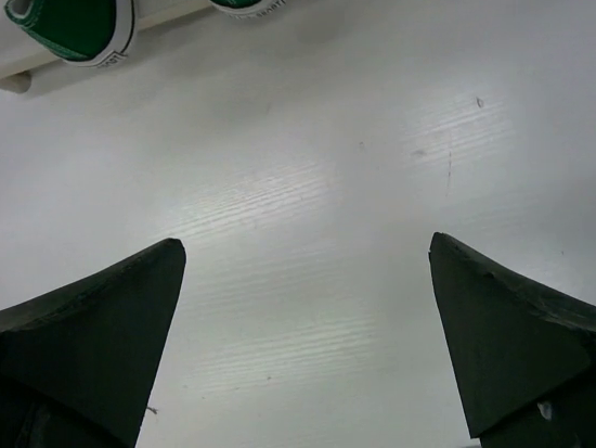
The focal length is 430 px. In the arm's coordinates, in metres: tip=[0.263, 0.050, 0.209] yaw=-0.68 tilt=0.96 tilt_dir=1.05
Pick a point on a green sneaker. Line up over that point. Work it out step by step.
Green sneaker: pixel (72, 3)
Going straight down, the gripper lands at: (371, 231)
Error right in the picture ≈ -0.160 m
Error up in the picture ≈ 0.141 m
Picture right, in the arm's axes = (cos(yaw), sin(yaw)) = (cos(-0.68), sin(-0.68)) = (0.778, -0.629)
Picture up, in the arm's axes = (-sin(yaw), cos(yaw)) = (0.629, 0.778)
Move = error right × picture right + error up × picture up = -0.160 × (0.778, -0.629) + 0.141 × (0.629, 0.778) = (-0.036, 0.210) m
Target = tip + move = (0.263, 0.050) + (-0.036, 0.210) = (0.227, 0.260) m
Length of the move = √((-0.036)² + 0.210²) = 0.213 m
Lined up before the move (within 0.02 m)? 0.213 ≥ 0.02, so no
